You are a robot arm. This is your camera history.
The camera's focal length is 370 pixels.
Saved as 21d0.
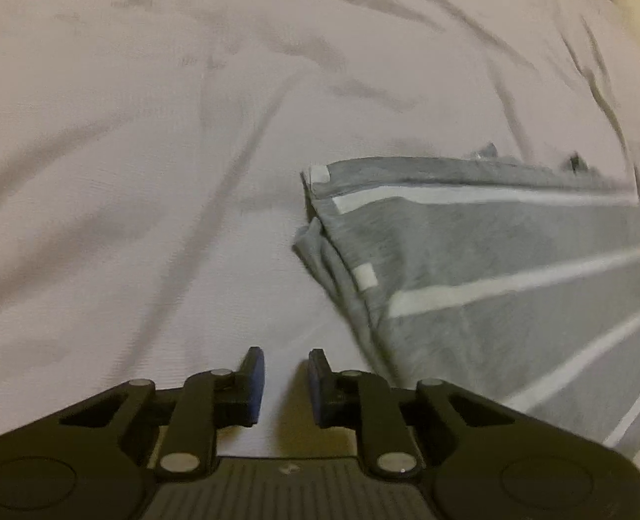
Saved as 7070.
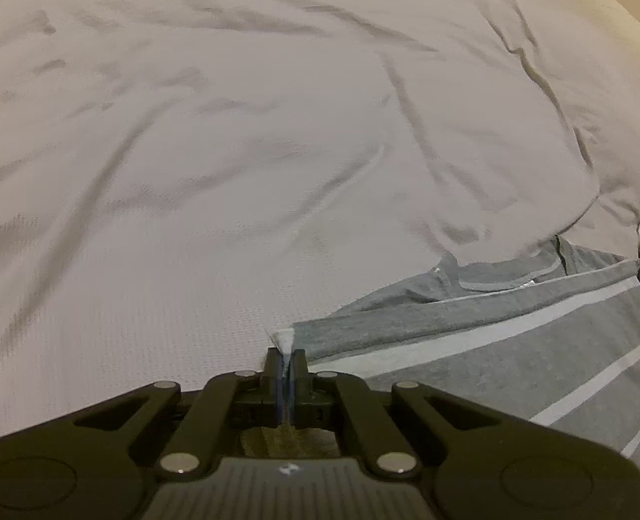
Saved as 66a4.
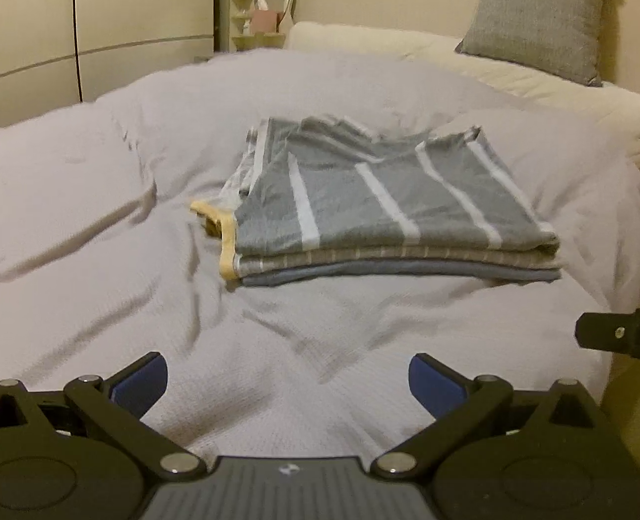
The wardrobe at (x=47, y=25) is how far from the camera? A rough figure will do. The wardrobe at (x=47, y=25) sits about 1223 millimetres away.
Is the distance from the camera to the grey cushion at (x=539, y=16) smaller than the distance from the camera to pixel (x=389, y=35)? yes
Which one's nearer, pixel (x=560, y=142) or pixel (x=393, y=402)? Pixel (x=393, y=402) is nearer.
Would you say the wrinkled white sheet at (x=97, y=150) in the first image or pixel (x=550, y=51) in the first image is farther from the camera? My answer is pixel (x=550, y=51) in the first image.
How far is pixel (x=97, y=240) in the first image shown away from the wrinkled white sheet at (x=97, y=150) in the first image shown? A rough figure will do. Roughly 55 millimetres in a straight line.
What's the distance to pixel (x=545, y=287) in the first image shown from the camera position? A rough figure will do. 246 millimetres or so.
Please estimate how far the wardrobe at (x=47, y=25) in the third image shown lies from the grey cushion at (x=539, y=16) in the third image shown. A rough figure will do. Roughly 2129 millimetres.
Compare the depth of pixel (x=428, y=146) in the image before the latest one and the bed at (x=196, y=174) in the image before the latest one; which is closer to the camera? The bed at (x=196, y=174) in the image before the latest one is closer to the camera.
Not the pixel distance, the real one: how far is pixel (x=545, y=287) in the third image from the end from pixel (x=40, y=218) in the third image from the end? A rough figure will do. About 331 millimetres, straight-line.
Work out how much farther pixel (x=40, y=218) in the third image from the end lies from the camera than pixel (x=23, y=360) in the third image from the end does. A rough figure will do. 23 millimetres more distance.
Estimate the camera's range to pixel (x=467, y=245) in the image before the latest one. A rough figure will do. Maybe 278 millimetres.
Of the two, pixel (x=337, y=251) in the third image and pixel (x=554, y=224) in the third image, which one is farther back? I think pixel (x=554, y=224) in the third image.
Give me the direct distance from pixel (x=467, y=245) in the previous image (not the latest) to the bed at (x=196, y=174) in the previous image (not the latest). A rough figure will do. Approximately 212 millimetres.
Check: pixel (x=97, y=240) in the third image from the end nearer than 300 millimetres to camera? yes
